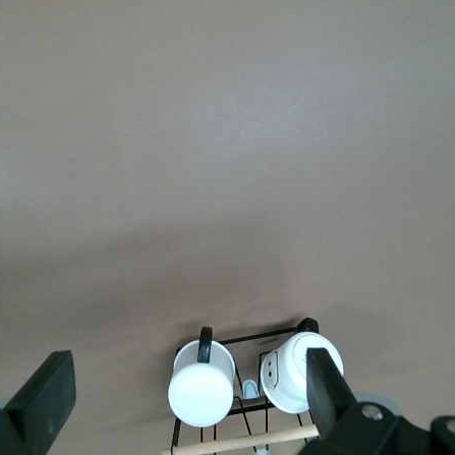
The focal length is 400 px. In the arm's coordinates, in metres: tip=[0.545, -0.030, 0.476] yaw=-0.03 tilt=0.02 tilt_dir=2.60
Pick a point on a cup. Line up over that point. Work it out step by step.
Cup: pixel (200, 393)
Going straight down, the gripper lands at: (214, 218)
Gap right in the image ≈ -0.020 m
Gap up in the image ≈ -0.217 m
Image right, in the arm's axes = (cos(yaw), sin(yaw)) = (cos(-0.03), sin(-0.03)) = (1.000, -0.030)
Image up, in the arm's axes = (-sin(yaw), cos(yaw)) = (0.030, 1.000)
Move = gap right · image right + gap up · image up = -0.020 · (1.000, -0.030) + (-0.217) · (0.030, 1.000) = (-0.027, -0.216) m
Goal = tip + move = (0.545, -0.030) + (-0.027, -0.216) = (0.518, -0.246) m
Distance to move = √((-0.027)² + (-0.216)²) = 0.218 m
Lined up to begin with (within 0.02 m)? 0.218 ≥ 0.02, so no
